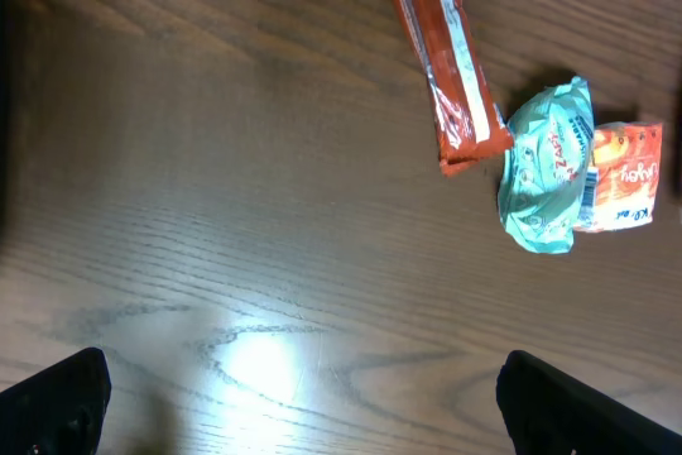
Q1. So how long's the teal packet near column 552, row 121?
A1. 4.4 in

Q2. So how long's the orange packet near column 622, row 182?
A2. 2.9 in

Q3. Before I do anything, I need to know how wide the orange packet near column 622, row 182 is.
A3. 2.0 in

